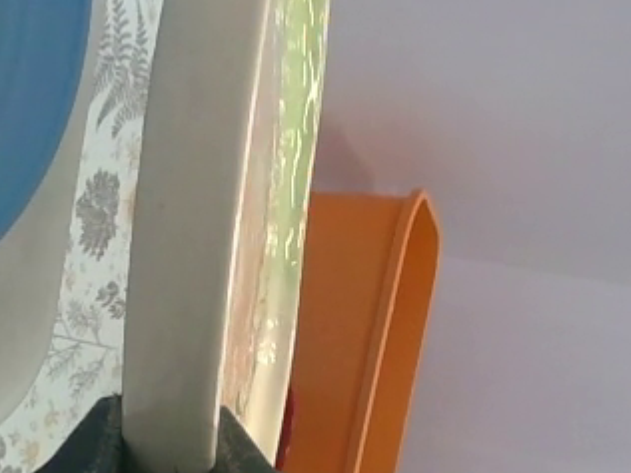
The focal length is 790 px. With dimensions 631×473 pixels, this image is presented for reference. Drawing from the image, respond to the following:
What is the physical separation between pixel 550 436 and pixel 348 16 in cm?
59.0

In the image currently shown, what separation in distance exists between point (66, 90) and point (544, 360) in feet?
2.865

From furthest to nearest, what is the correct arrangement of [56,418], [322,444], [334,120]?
[334,120] > [322,444] > [56,418]

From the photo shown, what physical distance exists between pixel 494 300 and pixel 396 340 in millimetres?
157

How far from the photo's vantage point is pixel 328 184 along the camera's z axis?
96.4 centimetres

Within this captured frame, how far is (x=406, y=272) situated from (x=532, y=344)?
189 mm

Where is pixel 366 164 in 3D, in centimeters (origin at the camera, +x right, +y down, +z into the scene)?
(5.2, -7.6, 88.1)

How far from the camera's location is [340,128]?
0.819 m

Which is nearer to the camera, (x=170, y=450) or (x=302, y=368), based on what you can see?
(x=170, y=450)

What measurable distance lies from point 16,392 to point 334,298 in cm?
50.0

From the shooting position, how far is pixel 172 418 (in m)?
0.112

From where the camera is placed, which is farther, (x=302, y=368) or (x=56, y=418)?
(x=302, y=368)

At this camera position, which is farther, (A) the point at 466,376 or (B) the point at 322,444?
(A) the point at 466,376

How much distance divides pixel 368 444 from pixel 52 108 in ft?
2.549

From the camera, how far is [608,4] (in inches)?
21.95

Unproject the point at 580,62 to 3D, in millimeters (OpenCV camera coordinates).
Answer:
(186, -123, 620)

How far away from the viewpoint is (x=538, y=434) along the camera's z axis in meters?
0.982

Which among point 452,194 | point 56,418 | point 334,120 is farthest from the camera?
point 452,194

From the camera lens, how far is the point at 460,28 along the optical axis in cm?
62.0

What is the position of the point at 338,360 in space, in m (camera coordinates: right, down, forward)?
(0.020, 0.113, 0.719)

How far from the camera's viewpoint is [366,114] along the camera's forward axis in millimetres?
778

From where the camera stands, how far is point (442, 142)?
79.1cm

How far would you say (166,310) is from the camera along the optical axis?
4.28 inches
